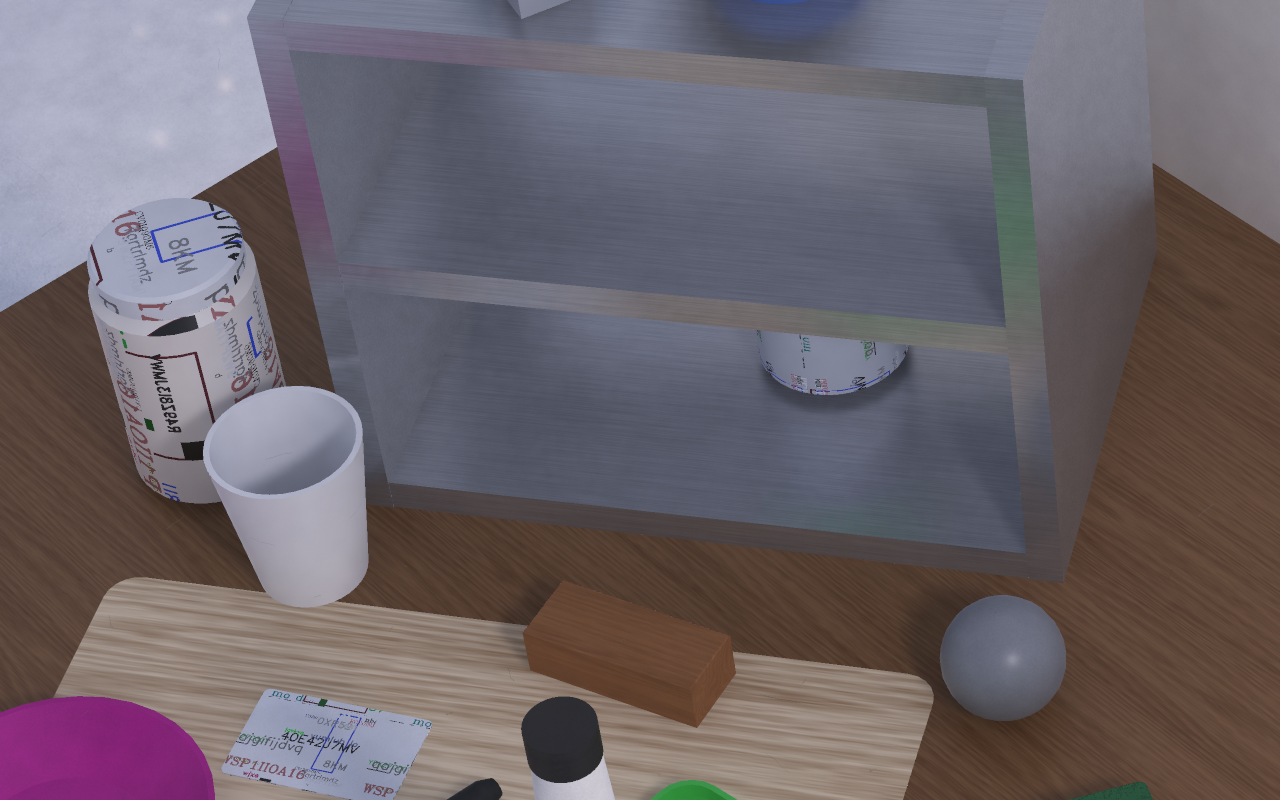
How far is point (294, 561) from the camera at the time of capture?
2051 mm

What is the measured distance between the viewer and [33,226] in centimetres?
356.6

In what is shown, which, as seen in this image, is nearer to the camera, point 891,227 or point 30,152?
point 891,227

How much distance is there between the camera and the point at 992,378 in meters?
2.111

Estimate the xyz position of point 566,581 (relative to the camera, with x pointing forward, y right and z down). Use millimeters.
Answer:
(2032, -34, 85)

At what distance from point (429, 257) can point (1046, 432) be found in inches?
11.60

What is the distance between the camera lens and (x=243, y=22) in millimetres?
3728

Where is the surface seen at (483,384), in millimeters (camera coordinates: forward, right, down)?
(2153, -77, -8)

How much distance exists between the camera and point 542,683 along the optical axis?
6.641ft

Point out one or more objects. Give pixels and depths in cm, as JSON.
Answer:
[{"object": "cup", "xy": [294, 490], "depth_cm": 209.9}, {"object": "ball", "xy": [1003, 658], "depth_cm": 193.3}]

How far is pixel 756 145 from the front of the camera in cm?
203.6

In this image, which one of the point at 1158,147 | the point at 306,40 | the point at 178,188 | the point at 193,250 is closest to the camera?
the point at 306,40

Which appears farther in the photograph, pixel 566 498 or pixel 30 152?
pixel 30 152

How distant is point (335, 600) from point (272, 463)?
72 millimetres

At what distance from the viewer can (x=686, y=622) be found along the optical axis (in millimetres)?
2004

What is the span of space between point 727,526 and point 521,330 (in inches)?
6.99

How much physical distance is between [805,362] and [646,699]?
7.86 inches

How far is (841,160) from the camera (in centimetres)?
202.1
